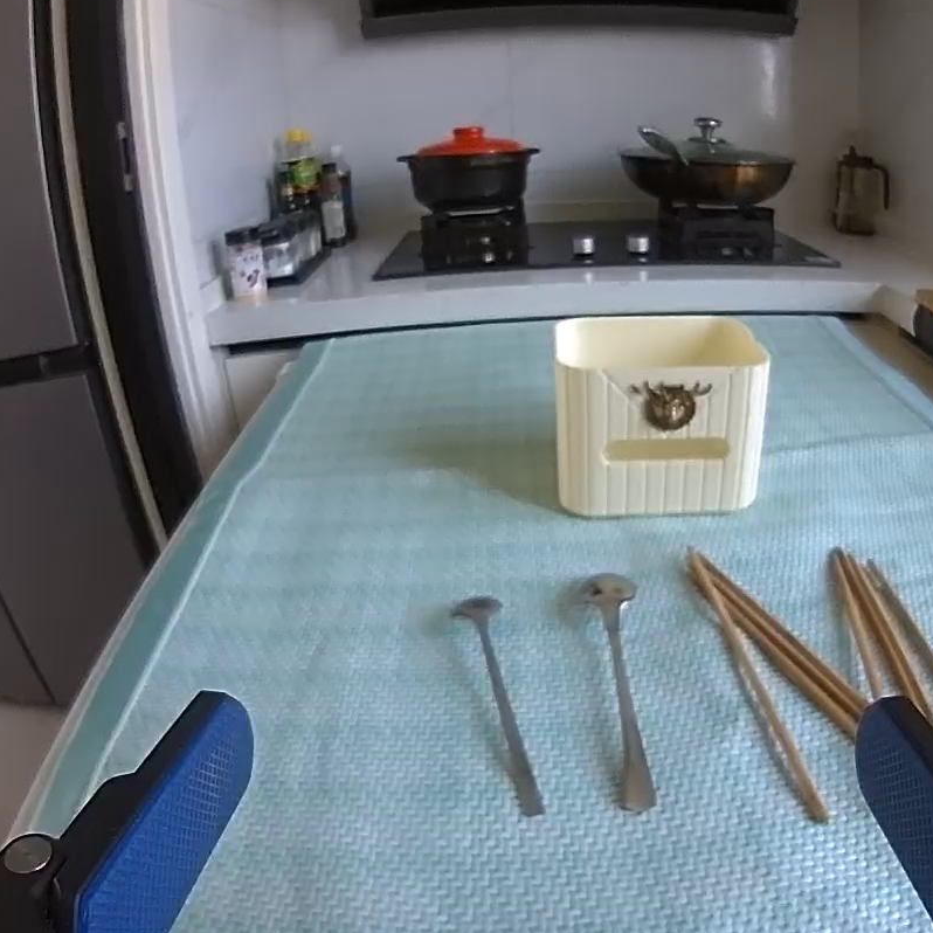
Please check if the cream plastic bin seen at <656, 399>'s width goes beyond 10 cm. yes
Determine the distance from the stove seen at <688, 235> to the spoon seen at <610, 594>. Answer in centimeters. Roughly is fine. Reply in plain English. roughly 88 cm
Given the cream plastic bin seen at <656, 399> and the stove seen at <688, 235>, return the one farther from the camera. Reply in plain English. I'd go with the stove.
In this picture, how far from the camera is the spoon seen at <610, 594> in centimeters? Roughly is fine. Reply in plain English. Estimated at 48 cm.
